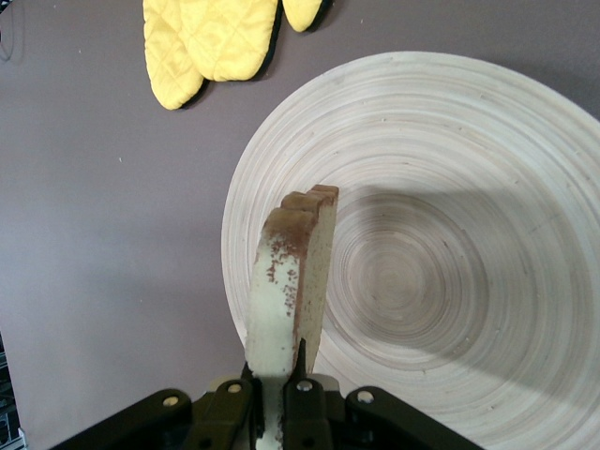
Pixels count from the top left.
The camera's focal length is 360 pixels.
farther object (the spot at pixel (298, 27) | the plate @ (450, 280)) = spot at pixel (298, 27)
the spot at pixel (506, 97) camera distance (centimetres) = 18.5
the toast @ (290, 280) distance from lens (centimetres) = 12.3
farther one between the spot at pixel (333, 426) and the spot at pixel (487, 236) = spot at pixel (487, 236)
